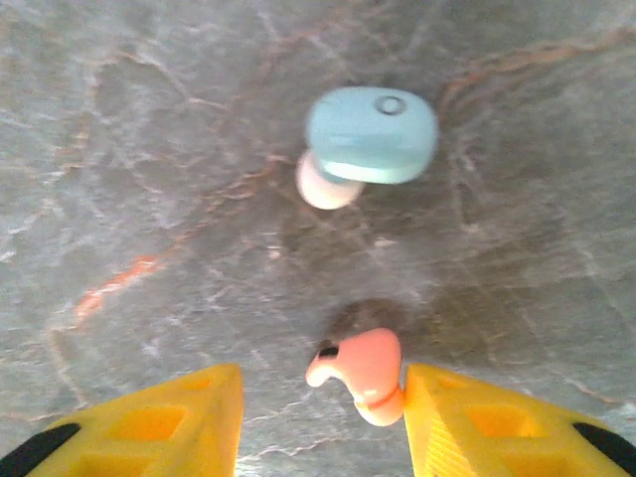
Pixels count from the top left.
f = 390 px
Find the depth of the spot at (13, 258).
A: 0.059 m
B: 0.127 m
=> B
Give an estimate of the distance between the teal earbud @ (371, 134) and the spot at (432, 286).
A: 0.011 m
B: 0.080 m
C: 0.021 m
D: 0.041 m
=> D
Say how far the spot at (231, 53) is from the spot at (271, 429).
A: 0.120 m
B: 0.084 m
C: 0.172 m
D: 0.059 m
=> A
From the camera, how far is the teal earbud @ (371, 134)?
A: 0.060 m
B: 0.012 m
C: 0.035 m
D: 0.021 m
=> A
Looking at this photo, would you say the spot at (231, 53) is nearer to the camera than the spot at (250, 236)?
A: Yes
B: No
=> A
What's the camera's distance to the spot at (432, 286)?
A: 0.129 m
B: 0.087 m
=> B
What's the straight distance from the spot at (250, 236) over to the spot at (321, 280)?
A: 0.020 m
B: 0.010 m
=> A
